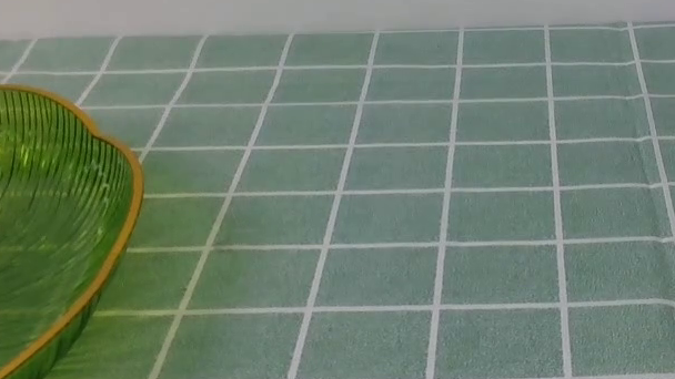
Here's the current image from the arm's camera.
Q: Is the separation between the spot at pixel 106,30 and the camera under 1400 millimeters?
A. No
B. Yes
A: B
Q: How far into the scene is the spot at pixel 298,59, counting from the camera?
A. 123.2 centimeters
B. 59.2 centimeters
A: B
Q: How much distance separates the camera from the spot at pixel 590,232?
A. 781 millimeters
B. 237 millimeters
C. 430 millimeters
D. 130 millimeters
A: C
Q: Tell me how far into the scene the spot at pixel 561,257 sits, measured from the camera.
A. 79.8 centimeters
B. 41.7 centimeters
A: B
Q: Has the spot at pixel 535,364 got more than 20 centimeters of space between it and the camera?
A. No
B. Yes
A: B
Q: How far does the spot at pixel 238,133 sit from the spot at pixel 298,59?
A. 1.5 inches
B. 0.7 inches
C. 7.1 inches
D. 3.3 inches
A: D
